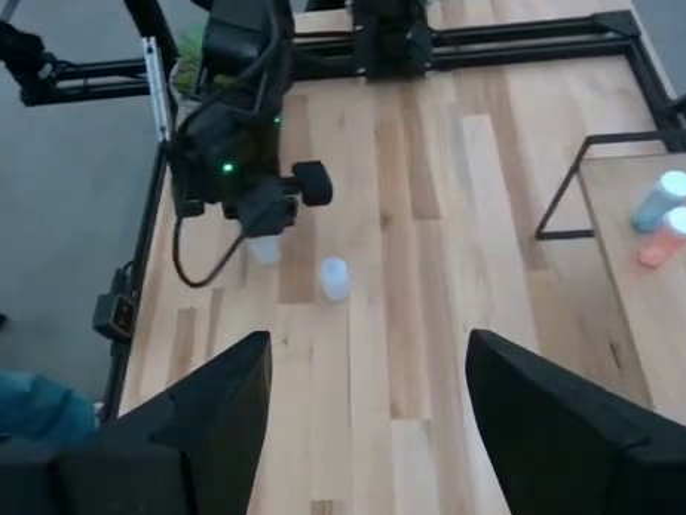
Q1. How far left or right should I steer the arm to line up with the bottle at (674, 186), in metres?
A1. right by 0.28

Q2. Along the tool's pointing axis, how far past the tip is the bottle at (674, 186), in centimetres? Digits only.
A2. 30

